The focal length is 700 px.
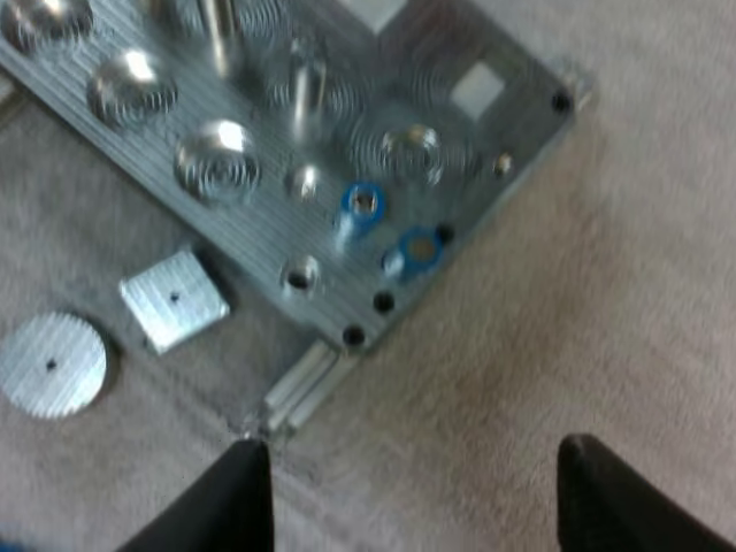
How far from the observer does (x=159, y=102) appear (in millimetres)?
329

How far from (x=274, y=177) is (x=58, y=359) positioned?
13.4 centimetres

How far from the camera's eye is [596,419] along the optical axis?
40.1 cm

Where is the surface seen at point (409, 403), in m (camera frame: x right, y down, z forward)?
(0.018, 0.064, 0.386)

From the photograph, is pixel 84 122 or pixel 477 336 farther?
pixel 477 336

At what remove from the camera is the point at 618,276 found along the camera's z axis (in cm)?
41.4

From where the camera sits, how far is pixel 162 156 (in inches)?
12.78

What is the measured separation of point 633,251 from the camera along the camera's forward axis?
41.8 cm

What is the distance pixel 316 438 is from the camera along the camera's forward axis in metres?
0.38

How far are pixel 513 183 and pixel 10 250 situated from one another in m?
0.26

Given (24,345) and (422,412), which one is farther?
(422,412)

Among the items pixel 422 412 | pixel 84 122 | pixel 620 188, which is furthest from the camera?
pixel 620 188

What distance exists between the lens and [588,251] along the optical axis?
413 mm

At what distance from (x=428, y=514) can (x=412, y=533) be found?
1.3 centimetres

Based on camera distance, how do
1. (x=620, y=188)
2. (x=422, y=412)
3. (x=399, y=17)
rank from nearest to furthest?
(x=399, y=17), (x=422, y=412), (x=620, y=188)

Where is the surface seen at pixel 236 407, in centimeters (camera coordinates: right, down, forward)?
(-7.4, 6.4, 37.1)

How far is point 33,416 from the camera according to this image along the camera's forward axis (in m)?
0.35

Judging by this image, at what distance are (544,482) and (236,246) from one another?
214 millimetres

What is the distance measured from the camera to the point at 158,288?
0.34 m

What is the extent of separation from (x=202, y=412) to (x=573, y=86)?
27.3cm

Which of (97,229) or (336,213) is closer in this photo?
(336,213)

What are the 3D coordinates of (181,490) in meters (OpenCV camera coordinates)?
(-0.101, 0.104, 0.363)

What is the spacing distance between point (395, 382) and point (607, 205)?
166mm
